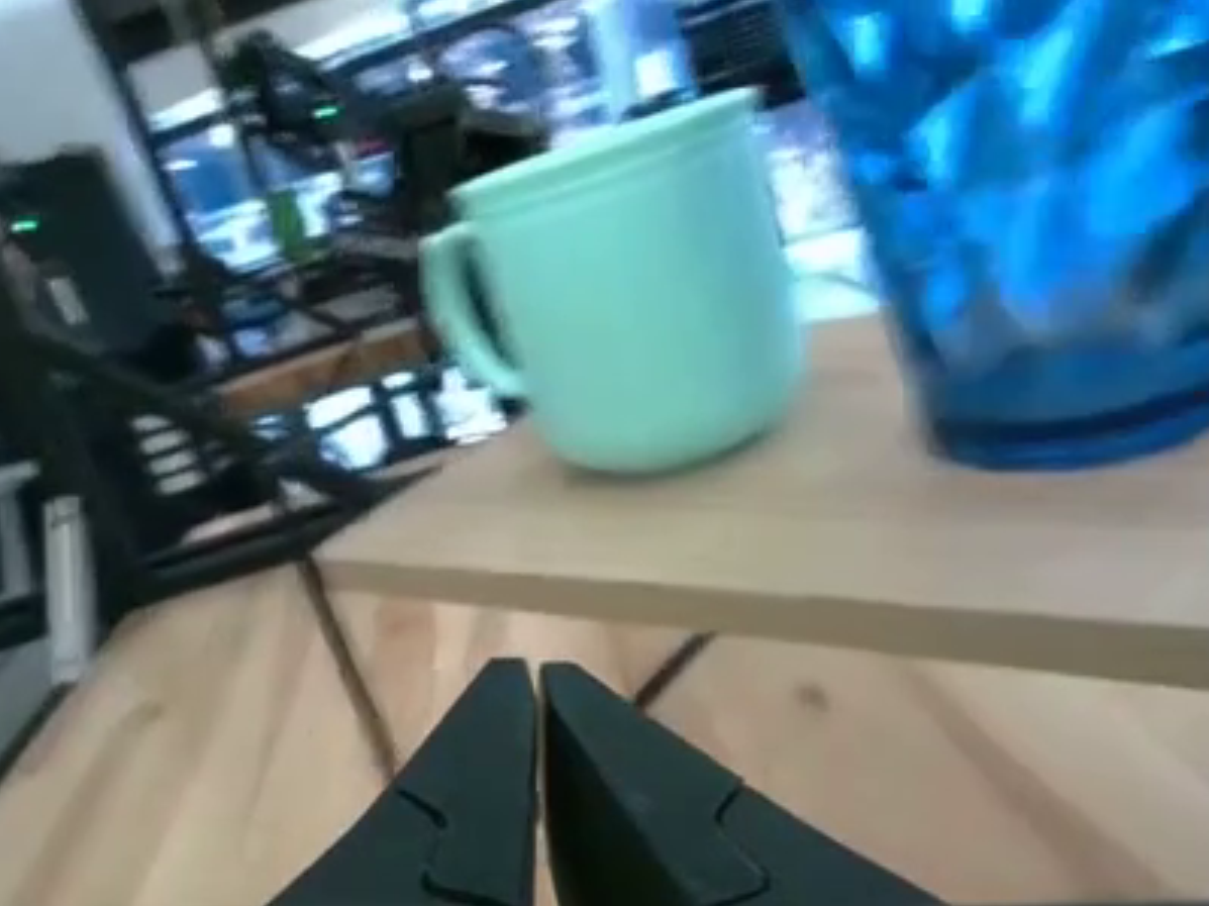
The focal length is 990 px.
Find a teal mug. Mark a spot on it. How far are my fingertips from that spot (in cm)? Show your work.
Where the fingertips would meet: pixel (557, 703), depth ~ 10.9 cm
Teal mug: pixel (619, 243), depth ~ 24.1 cm
Forward = object depth - fingertip depth = 24.1 - 10.9 = 13.2 cm
Right of the fingertips ~ 2.8 cm
Down from the fingertips ~ -9.0 cm
Total distance = sqrt(forward**2 + right**2 + down**2) = sqrt(13.2**2 + 2.8**2 + (-9.0)**2) = 16.2 cm
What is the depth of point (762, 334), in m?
0.261
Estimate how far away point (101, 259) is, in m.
2.481
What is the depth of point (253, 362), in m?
1.999
